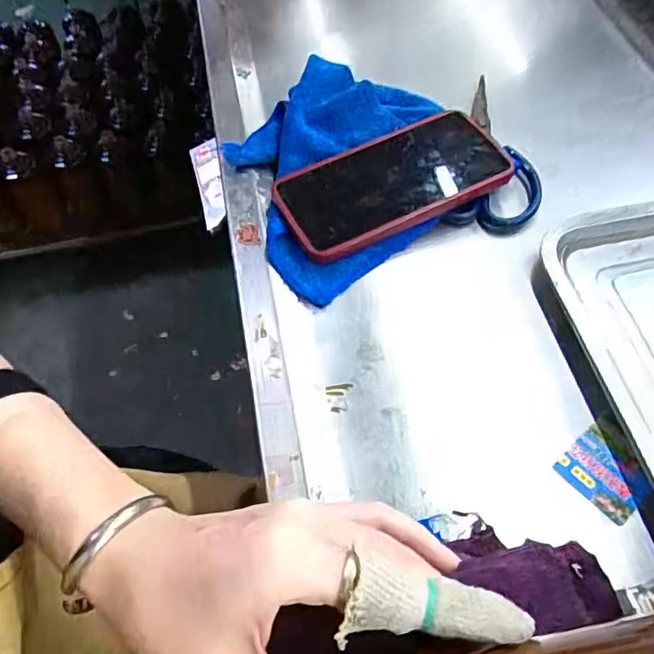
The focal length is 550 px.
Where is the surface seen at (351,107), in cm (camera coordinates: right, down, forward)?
(2.0, -17.6, 44.1)

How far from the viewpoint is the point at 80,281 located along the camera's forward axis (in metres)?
1.207

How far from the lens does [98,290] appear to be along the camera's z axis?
1.205 meters

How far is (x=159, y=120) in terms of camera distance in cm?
111.4

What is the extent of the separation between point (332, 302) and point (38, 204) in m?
1.007

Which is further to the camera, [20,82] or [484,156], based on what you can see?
[20,82]

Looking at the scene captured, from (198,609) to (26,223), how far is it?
1181 mm

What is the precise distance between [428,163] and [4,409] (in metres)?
0.313

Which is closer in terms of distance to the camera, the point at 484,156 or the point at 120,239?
the point at 484,156

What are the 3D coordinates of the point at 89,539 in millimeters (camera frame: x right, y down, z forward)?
(-100, 89, 231)

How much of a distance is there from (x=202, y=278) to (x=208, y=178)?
417 millimetres

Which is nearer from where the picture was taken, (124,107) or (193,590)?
(193,590)

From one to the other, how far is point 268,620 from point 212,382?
94.6 cm

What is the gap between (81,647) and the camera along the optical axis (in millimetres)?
300

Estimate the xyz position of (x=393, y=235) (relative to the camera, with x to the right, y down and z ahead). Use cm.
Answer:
(4.7, -6.5, 39.1)

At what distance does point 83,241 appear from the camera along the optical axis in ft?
3.905

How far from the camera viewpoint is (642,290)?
0.385m

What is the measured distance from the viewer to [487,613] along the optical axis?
7.45 inches

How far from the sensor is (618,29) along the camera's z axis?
2.568ft

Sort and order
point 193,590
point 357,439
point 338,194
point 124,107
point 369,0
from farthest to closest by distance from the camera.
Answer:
point 124,107 → point 369,0 → point 338,194 → point 357,439 → point 193,590

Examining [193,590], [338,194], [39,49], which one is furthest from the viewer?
[39,49]

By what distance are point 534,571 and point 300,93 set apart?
0.372 metres

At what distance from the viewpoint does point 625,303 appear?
0.384m
